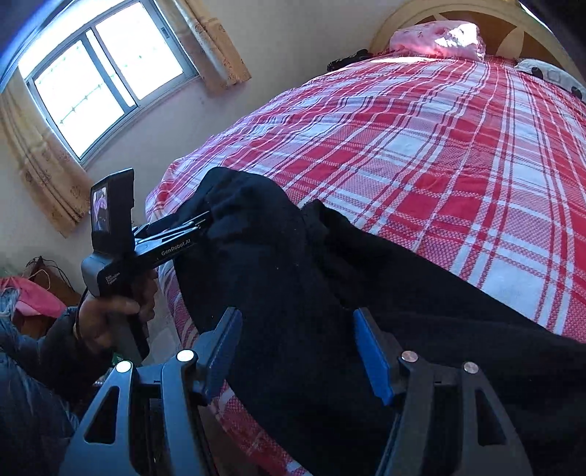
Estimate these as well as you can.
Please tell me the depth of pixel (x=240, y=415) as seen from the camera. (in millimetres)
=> Somewhere near 117 millimetres.
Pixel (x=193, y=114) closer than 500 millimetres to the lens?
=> No
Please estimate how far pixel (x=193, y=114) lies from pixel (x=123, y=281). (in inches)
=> Close to 55.3 inches.
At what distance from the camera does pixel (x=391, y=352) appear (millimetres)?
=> About 76 millimetres from the camera.
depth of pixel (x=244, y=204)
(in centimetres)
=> 24.2 centimetres, roughly.
